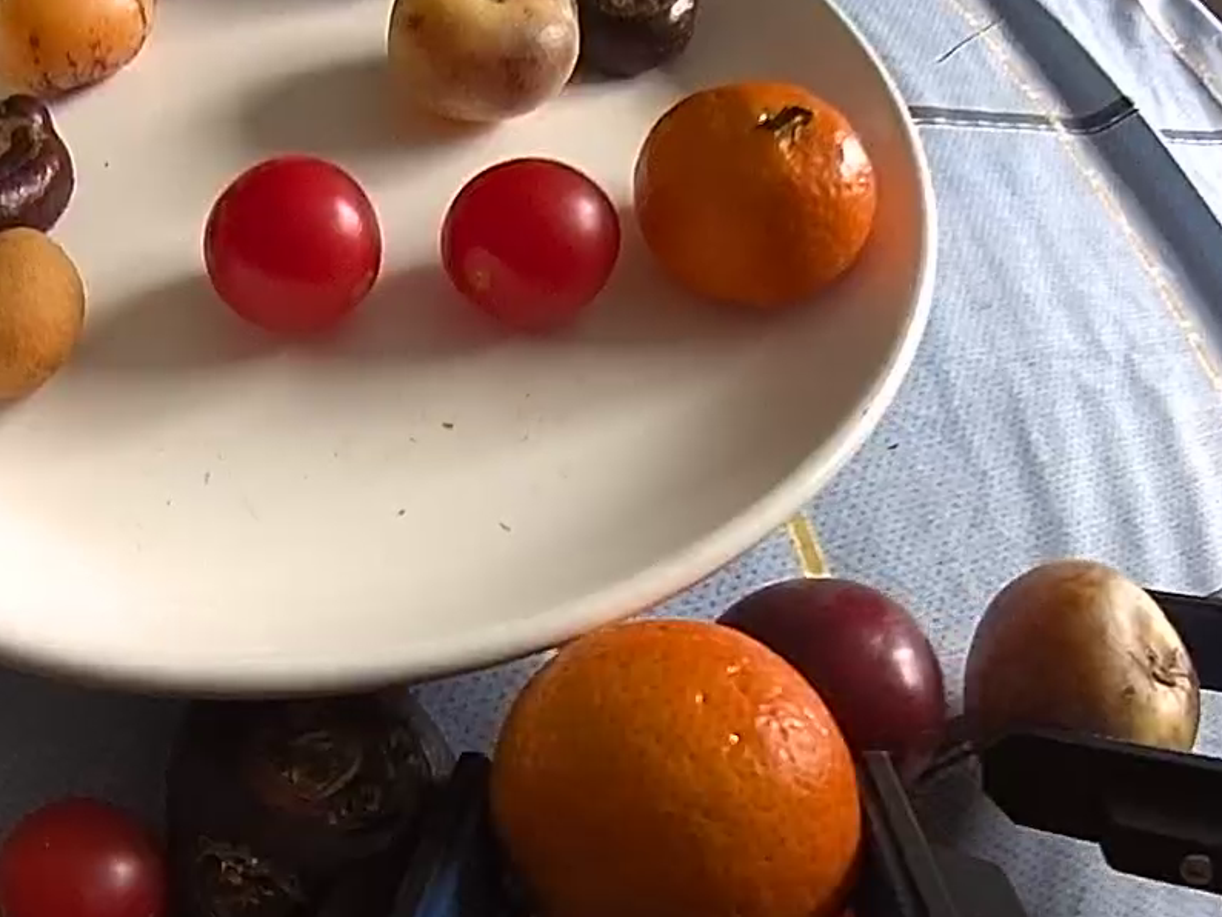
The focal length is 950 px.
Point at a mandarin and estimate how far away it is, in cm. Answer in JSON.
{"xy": [757, 193], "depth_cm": 15.7}
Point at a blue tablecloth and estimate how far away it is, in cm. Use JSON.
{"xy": [1116, 271], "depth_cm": 25.1}
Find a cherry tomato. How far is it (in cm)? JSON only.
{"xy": [79, 888], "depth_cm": 10.1}
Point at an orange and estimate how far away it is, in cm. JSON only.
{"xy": [674, 800], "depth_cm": 9.3}
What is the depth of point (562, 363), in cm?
17.1
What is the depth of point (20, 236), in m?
0.123
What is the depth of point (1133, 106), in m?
0.278
